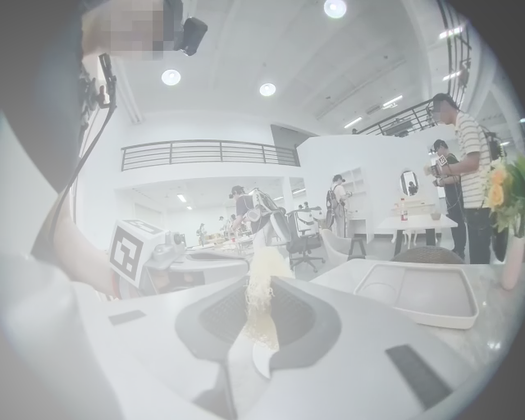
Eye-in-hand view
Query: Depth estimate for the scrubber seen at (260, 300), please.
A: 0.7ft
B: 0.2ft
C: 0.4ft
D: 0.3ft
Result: D
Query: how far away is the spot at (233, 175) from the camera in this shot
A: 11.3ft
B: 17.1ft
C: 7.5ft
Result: A
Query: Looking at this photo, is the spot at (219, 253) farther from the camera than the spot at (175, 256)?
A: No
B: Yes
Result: B
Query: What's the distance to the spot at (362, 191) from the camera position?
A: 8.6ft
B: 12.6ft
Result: A
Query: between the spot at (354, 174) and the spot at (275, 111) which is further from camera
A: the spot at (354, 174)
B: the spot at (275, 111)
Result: B
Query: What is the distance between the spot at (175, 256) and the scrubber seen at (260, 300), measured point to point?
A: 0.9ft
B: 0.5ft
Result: B
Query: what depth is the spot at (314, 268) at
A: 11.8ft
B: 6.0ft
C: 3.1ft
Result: B
